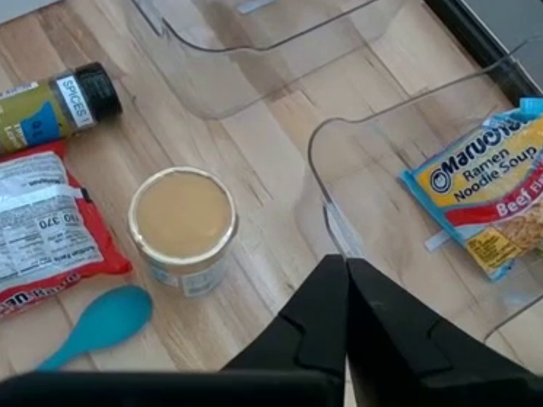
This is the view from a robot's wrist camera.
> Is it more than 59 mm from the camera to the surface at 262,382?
No
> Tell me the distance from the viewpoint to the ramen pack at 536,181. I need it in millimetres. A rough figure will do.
334 mm or so.
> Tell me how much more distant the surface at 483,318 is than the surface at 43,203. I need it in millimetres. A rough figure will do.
54 mm more distance.
